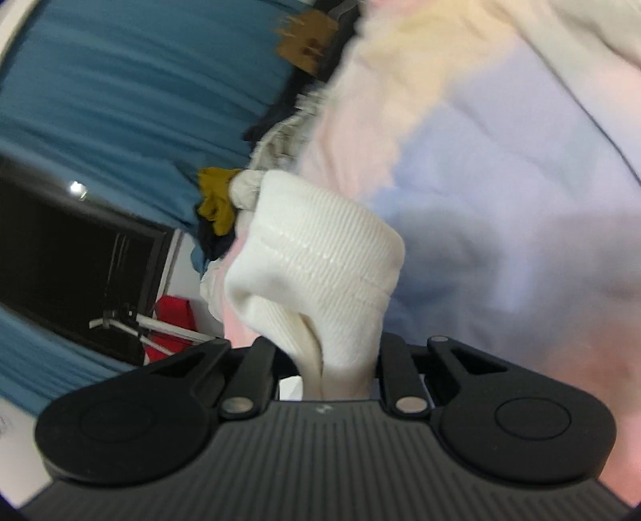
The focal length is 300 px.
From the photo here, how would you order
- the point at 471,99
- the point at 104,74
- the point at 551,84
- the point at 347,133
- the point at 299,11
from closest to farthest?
1. the point at 551,84
2. the point at 471,99
3. the point at 347,133
4. the point at 104,74
5. the point at 299,11

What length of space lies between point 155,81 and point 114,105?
0.25 meters

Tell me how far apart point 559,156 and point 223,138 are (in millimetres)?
1498

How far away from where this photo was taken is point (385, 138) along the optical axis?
305mm

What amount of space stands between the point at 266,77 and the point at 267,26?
333mm

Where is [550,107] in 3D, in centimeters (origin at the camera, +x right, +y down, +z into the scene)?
(15.9, -10.2, 15.1)

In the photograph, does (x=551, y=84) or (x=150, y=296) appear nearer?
(x=551, y=84)

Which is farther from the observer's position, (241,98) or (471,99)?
(241,98)

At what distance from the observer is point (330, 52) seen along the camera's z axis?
0.74m

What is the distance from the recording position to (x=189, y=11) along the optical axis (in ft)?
3.58

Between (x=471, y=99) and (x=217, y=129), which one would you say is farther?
(x=217, y=129)

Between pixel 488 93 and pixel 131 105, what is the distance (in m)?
1.59

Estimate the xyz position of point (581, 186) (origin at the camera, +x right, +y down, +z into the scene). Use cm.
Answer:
(15.5, -4.0, 13.0)

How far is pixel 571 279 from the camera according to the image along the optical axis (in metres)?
0.13

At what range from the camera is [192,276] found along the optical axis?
151.9cm

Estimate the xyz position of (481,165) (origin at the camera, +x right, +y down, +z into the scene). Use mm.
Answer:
(117, -65, 199)

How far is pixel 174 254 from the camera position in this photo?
1.46 m

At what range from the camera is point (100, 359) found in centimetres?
139.4

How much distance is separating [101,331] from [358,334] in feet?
6.87

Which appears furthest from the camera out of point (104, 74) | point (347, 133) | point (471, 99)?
point (104, 74)

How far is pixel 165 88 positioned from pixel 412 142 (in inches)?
58.73

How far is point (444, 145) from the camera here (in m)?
0.23

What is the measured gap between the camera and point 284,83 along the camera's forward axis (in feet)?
4.61
